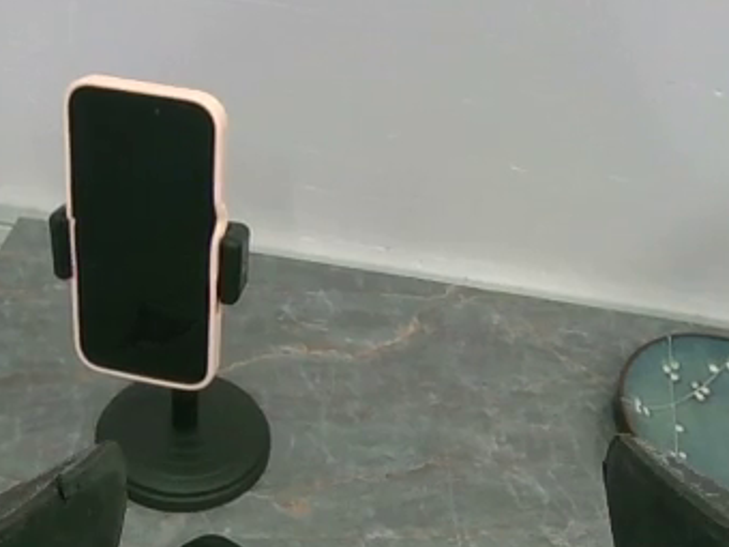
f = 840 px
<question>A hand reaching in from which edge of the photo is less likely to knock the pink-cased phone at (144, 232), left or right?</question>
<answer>right</answer>
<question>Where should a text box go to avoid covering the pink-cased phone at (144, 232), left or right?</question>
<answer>right</answer>
